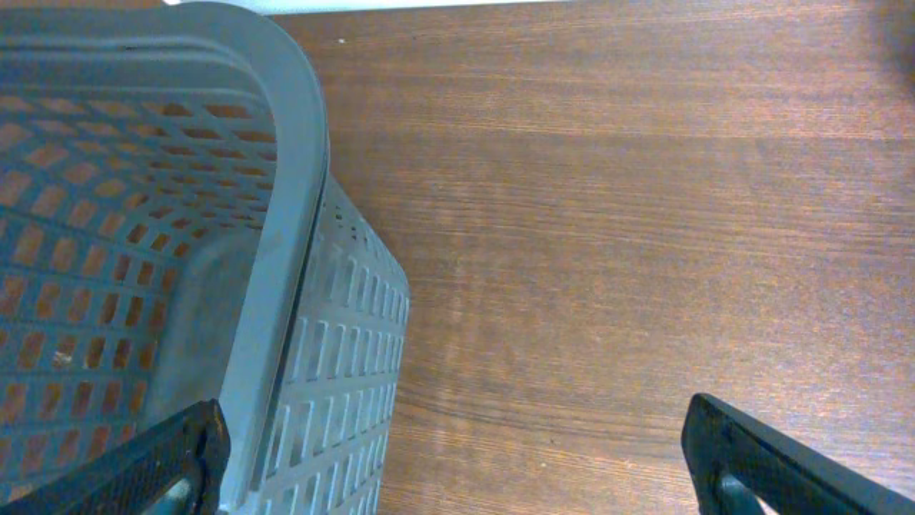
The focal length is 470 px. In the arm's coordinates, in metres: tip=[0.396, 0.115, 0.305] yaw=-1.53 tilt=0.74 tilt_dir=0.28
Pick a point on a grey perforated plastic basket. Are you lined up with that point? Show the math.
Grey perforated plastic basket: pixel (205, 281)
Spot straight below the gripper: (536, 391)
Error right in the picture ≈ -0.315 m
Error up in the picture ≈ 0.099 m
Picture right, in the arm's axes = (cos(yaw), sin(yaw)) = (cos(-1.53), sin(-1.53)) = (0.041, -0.999)
Picture up, in the arm's axes = (-sin(yaw), cos(yaw)) = (0.999, 0.041)
Move = error right × picture right + error up × picture up = -0.315 × (0.041, -0.999) + 0.099 × (0.999, 0.041) = (0.086, 0.319) m
Goal = tip + move = (0.396, 0.115) + (0.086, 0.319) = (0.482, 0.434) m
Distance to move = √(0.086² + 0.319²) = 0.330 m
Lined up (within 0.02 m)? 0.330 ≥ 0.02, so no
